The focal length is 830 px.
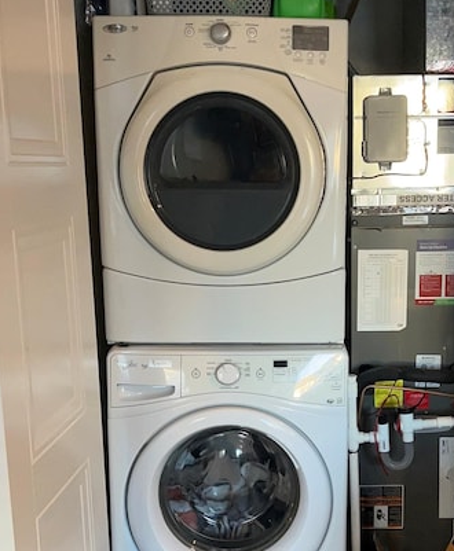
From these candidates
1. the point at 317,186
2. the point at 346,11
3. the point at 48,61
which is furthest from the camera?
the point at 346,11

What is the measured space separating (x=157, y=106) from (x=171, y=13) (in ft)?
0.95

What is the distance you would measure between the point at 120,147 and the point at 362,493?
1.17m

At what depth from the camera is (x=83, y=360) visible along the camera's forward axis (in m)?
1.85

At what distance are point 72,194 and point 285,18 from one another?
2.26ft

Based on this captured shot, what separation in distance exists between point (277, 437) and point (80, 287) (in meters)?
0.62

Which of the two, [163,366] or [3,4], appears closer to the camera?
[3,4]

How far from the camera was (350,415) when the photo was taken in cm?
218

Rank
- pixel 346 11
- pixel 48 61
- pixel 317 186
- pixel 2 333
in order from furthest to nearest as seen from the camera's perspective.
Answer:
1. pixel 346 11
2. pixel 317 186
3. pixel 48 61
4. pixel 2 333

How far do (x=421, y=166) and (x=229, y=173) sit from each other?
0.53m

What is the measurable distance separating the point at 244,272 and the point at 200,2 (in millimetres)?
697

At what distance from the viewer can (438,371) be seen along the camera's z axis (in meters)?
2.27

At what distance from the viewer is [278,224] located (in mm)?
2068

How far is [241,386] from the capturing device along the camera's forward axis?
82.1 inches

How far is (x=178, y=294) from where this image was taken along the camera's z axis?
2.15 m

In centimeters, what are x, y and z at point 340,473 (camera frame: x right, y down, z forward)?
(29, 51, 211)

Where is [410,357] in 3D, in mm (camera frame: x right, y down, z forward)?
(513, 230, 2278)

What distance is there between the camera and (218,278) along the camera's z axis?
2135mm

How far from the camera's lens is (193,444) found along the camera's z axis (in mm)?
2200

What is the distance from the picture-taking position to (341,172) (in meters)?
2.08

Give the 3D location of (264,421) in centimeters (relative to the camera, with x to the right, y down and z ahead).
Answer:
(9, 37, 207)

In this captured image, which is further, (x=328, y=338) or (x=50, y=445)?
(x=328, y=338)
